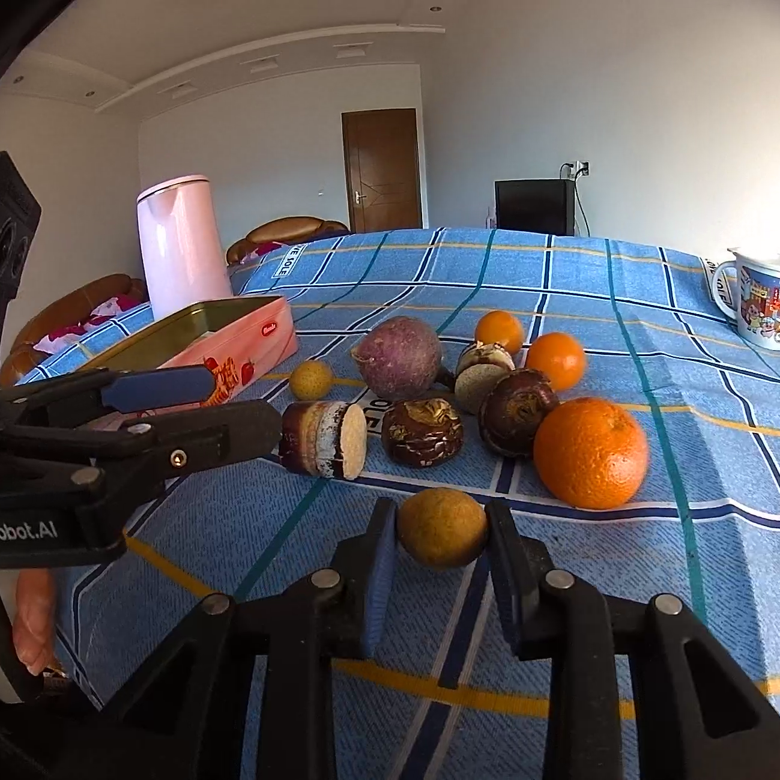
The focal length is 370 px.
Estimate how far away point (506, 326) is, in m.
0.24
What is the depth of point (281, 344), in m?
0.27
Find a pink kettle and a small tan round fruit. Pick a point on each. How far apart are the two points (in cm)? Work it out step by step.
Pink kettle: at (182, 246), depth: about 38.4 cm
Small tan round fruit: at (443, 526), depth: about 10.2 cm
Offset in the image plane: about 44.5 cm
Depth offset = 38.4 - 10.2 = 28.2 cm
Total distance = sqrt(offset in the image plane^2 + depth offset^2) = sqrt(44.5^2 + 28.2^2) = 52.7 cm
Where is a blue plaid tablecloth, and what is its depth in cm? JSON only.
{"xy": [734, 570], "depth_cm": 9.4}
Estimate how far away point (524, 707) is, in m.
0.08
